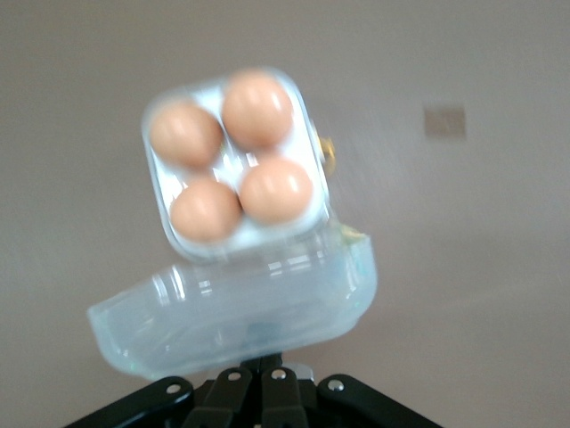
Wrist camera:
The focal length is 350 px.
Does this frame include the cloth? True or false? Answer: False.
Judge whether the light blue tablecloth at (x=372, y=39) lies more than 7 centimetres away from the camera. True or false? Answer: I'd need a view that shows the light blue tablecloth, and this one doesn't.
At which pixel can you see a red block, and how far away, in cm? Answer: I don't see a red block.
